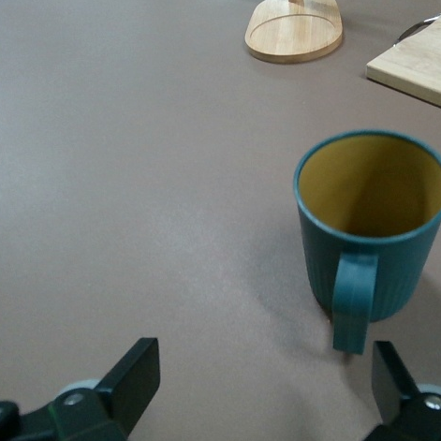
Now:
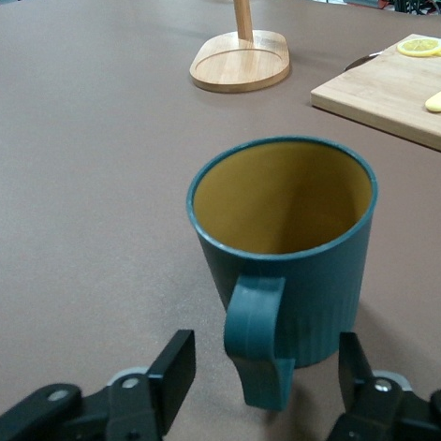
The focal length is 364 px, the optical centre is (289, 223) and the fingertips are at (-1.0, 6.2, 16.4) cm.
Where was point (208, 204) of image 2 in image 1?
[305, 188]
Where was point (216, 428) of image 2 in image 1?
[305, 366]
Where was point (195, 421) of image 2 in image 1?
[288, 361]
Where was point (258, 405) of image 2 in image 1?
[345, 349]
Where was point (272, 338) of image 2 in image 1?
[371, 302]
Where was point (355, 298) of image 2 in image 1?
[420, 269]
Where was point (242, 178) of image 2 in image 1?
[327, 165]
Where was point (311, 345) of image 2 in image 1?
[383, 305]
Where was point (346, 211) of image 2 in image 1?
[417, 198]
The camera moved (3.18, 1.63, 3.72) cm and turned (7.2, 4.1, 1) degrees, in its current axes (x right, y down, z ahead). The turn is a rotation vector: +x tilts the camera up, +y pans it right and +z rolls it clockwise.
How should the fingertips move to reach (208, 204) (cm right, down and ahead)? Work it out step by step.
Same point in image 1: (305, 188)
Lens distortion: small
Corrected for the turn = (305, 188) rotated by (-7.2, -4.1, -1) degrees = (279, 234)
Parallax in x = 279 - 208 = 71 px
Pixels from centre = 279 - 289 = -10 px
Depth = (focal length * move right - pixels from centre * move ahead) / parallax = (364 * 3.18 - (-10) * 3.72) / 71 = (1157.52 - (-37.2)) / 71 = 1194.72 / 71 = 16.8 cm
Right of the camera = (x - centre x) * depth / focal length = (208 - 289) * 16.8 / 364 = -3.7 cm
Down from the camera = (y - centre y) * depth / focal length = (204 - 223) * 16.8 / 364 = -0.9 cm
Offset = (right, down, depth) - fingertips = (-3.7, -0.9, 16.8) - (-1.0, 6.2, 16.4) = (-2.7, -7.1, 0.4) cm
Would the fingertips close on that exact spot? no
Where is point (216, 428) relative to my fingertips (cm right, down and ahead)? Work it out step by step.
Same point in image 1: (305, 366)
Lens distortion: small
Corrected for the turn = (305, 366) rotated by (-7.2, -4.1, -1) degrees = (282, 422)
Parallax in x = 282 - 216 = 66 px
Pixels from centre = 282 - 289 = -7 px
Depth = (focal length * move right - pixels from centre * move ahead) / parallax = (364 * 3.18 - (-7) * 3.72) / 66 = (1157.52 - (-26.04)) / 66 = 1183.56 / 66 = 17.9 cm
Right of the camera ≈ -3.6 cm
Down from the camera ≈ 10.2 cm
Offset = (right, down, depth) - fingertips = (-3.6, 10.2, 17.9) - (-1.0, 6.2, 16.4) = (-2.6, 4.0, 1.5) cm
Would the fingertips close on that exact spot? no
